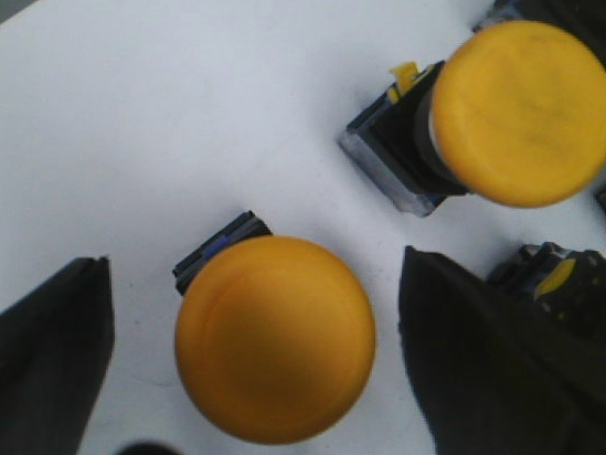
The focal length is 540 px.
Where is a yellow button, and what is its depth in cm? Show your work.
Location: (276, 340)
Endpoints: (190, 395), (350, 269)
Size in pixels = √((350 - 190)² + (395 - 269)²) = 204 px
Physical size ≈ 3.8 cm
Distance = focal length × physical size / size in pixels = 540 × 3.8 / 204 = 10.1 cm
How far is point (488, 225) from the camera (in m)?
0.18
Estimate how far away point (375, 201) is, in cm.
18.1
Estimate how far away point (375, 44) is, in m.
0.18
